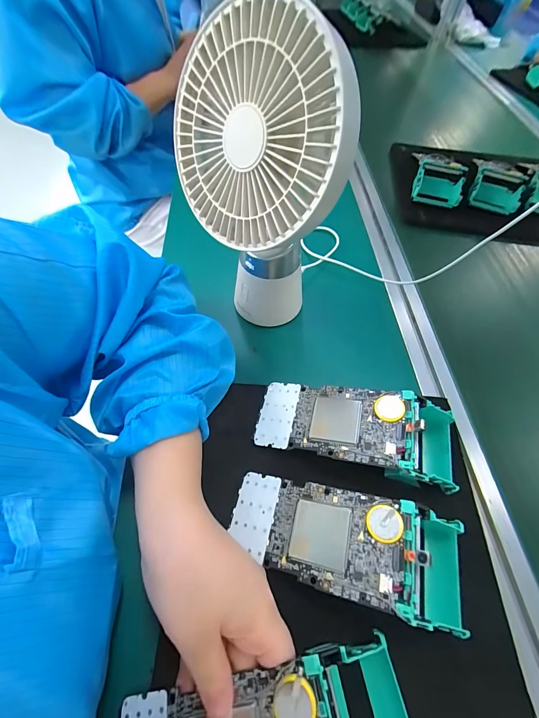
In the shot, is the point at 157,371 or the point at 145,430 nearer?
the point at 145,430

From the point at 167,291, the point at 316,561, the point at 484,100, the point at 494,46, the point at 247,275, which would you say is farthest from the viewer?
the point at 484,100

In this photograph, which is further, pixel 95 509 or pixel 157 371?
pixel 157 371

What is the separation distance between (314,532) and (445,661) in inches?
5.40

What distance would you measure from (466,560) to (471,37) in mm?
1335

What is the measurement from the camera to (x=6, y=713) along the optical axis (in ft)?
0.54

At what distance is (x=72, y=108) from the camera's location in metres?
0.54

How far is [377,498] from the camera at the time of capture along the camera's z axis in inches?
9.35

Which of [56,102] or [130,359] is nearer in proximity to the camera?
[130,359]

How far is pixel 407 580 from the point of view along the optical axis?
206mm

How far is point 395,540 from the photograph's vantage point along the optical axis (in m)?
0.22

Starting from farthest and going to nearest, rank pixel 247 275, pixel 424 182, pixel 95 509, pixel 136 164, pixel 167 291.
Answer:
1. pixel 136 164
2. pixel 424 182
3. pixel 247 275
4. pixel 167 291
5. pixel 95 509

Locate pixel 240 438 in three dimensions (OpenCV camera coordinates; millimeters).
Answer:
(-28, 75, 299)

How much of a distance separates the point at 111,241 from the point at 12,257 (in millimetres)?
68

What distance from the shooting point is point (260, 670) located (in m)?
0.19

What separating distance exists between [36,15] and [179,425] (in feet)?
2.07

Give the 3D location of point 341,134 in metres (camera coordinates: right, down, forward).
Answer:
(0.041, -0.129, 0.183)

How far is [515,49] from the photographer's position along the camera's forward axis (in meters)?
0.94

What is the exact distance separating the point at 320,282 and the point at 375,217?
4.35 inches

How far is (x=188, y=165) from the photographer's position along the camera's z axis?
10.10 inches

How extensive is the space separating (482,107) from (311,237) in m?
1.27

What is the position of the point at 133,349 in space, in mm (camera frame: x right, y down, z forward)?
(-107, -7, 251)

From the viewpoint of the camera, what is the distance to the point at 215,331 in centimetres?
27.6
